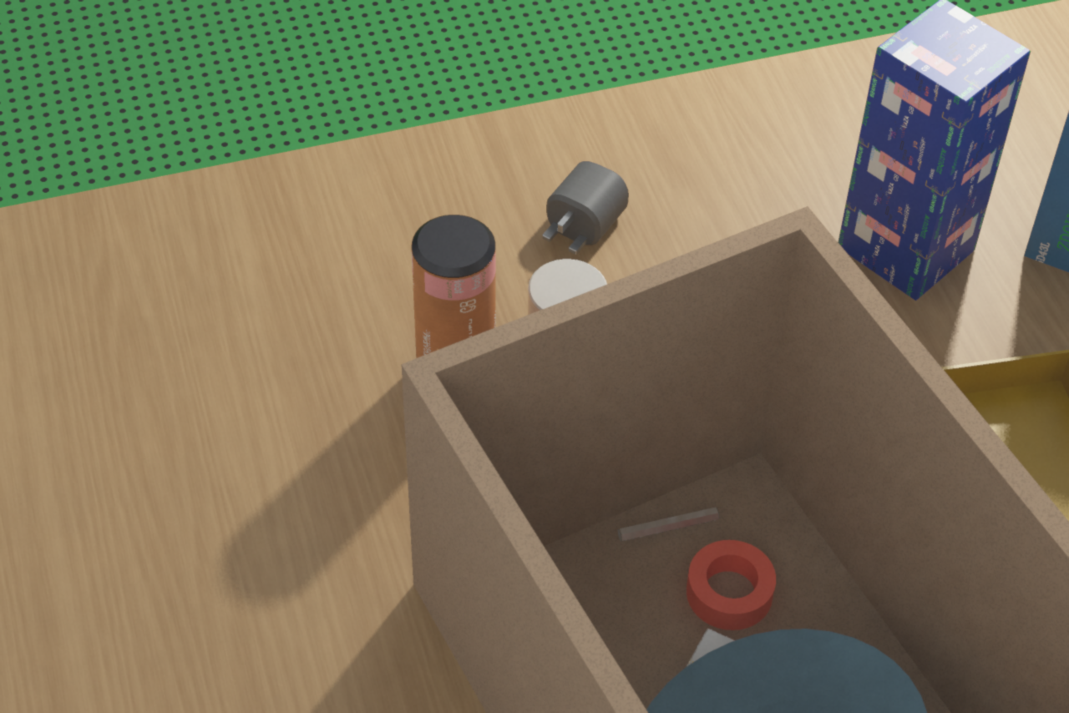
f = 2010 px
Euclidean the spot at <1058, 210>–the can at <453, 281> - 0.44 meters
the box at <930, 146> camera range - 1.31 meters
spatial distance the box at <930, 146> to the spot at <849, 703> - 0.38 meters
the can at <453, 281> distance from viewpoint - 1.25 meters
camera range to the spot at <849, 703> - 1.13 meters
